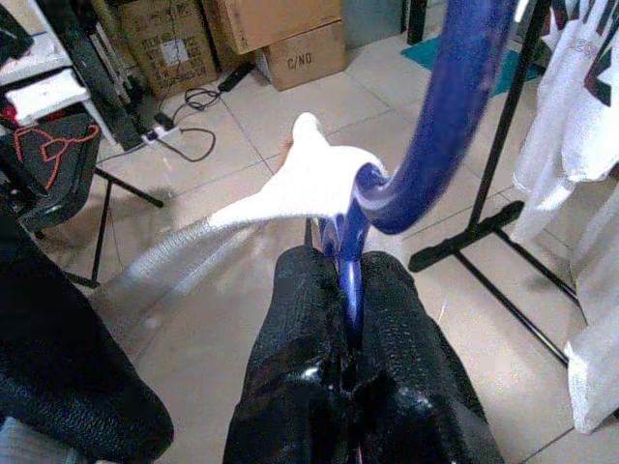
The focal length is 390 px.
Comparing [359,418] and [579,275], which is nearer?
[359,418]

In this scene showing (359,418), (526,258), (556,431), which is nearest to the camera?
(359,418)

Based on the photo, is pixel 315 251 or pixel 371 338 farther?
pixel 315 251

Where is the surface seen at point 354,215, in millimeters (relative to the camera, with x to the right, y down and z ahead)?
(8, -2, 72)

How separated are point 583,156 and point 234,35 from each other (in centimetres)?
128.5

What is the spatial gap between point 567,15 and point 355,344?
730 mm

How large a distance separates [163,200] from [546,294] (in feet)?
3.691

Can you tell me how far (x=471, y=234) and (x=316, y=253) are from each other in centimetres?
96.5

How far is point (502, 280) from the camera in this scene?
35.79 inches

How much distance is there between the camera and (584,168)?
1.554 feet

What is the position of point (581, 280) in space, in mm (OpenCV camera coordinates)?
(588, 117, 837)

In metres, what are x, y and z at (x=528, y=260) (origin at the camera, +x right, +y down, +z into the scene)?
(0.528, 0.082, 0.935)

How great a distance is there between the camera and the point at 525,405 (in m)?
0.747

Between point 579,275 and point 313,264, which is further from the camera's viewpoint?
point 579,275

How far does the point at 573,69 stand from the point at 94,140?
39.68 inches

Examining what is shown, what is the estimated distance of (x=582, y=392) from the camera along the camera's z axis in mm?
722

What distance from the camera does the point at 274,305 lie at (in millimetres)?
71

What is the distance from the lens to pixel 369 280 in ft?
0.246

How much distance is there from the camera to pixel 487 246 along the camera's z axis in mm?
980

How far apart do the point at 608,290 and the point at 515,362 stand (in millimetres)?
219

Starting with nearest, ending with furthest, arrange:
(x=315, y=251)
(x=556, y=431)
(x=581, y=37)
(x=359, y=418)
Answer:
(x=359, y=418) < (x=315, y=251) < (x=581, y=37) < (x=556, y=431)

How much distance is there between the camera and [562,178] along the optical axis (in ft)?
1.897

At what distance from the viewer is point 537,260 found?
93.1cm
